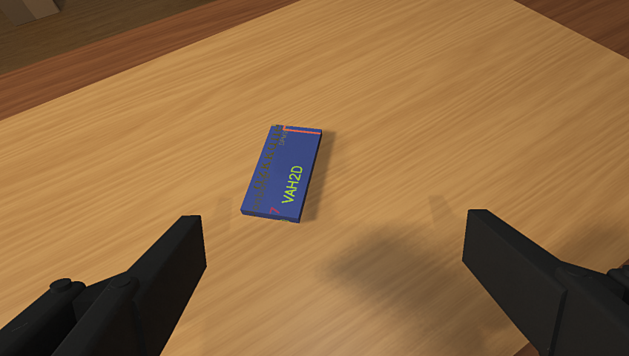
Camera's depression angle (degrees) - 55°
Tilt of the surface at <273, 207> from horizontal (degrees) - 0°
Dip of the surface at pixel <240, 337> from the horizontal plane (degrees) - 0°
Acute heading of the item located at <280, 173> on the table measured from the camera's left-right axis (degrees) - 78°
